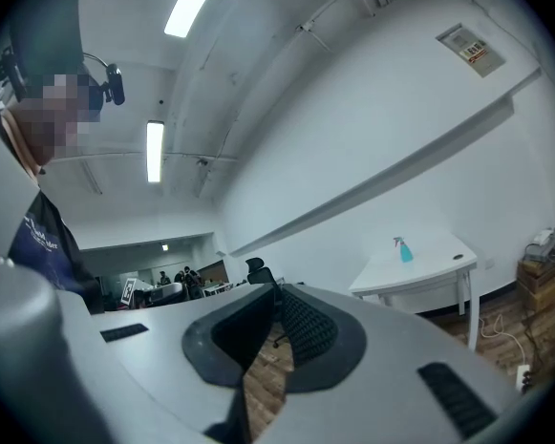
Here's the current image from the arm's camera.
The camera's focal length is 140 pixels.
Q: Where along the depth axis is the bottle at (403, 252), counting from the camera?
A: roughly 2.7 feet
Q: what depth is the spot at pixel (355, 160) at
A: roughly 3.6 feet
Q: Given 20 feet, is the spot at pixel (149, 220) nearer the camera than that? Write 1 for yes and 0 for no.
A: 1
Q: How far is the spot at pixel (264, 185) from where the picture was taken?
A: roughly 6.6 feet
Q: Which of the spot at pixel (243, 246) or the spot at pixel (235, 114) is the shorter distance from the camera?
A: the spot at pixel (235, 114)
